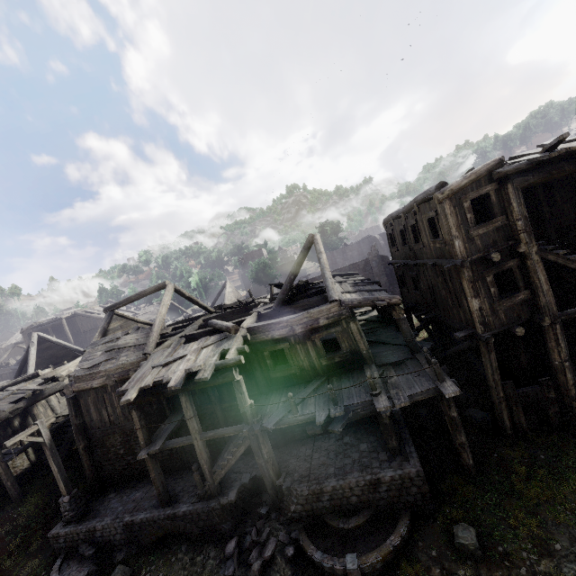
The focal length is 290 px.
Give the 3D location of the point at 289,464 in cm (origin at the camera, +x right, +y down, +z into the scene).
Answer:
(6, 728, 1185)

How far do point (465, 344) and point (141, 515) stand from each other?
1510 cm

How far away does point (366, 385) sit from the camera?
11.1 m

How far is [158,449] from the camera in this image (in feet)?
36.7

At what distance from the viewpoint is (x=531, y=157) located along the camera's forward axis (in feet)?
31.6

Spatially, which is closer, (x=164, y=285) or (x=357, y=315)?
(x=164, y=285)

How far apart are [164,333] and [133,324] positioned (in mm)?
6843

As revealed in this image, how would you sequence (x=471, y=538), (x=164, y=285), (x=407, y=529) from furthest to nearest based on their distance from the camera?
(x=164, y=285) > (x=407, y=529) > (x=471, y=538)

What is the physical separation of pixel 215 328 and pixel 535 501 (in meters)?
13.5

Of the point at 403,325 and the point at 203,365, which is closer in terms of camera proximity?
the point at 203,365

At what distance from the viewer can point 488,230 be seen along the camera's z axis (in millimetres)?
10430

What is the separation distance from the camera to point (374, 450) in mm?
11000

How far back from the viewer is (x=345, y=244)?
52219mm

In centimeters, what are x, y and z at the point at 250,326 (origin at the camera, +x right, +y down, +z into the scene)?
(-168, 172, 1297)

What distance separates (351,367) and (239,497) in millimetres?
6870

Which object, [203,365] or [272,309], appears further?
[272,309]

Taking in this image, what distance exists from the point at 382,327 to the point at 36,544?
2033 centimetres

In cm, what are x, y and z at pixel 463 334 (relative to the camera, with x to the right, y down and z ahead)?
(676, 179, 1112)

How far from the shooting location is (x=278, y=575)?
9164mm

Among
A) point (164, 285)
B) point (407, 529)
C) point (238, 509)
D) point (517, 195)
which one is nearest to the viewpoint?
point (407, 529)

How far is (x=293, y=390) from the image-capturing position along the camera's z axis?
12.5 metres

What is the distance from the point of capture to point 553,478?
364 inches

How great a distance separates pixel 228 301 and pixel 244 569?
30175mm
